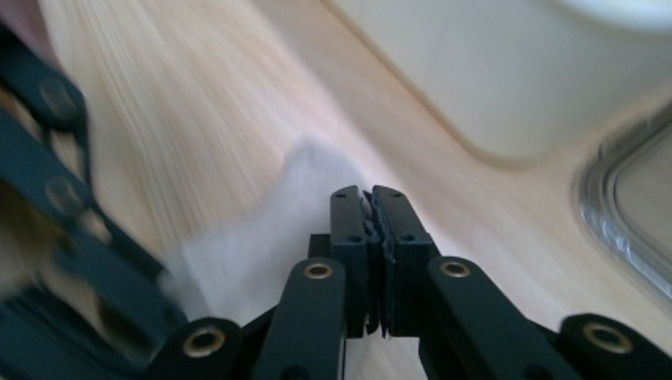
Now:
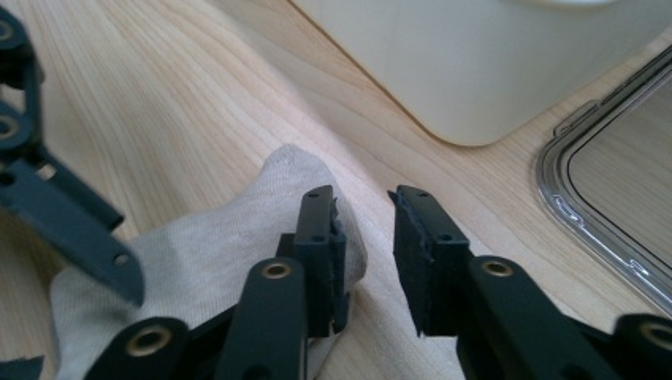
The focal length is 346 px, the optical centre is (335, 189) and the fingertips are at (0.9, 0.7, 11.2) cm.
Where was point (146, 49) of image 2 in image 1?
[184, 48]
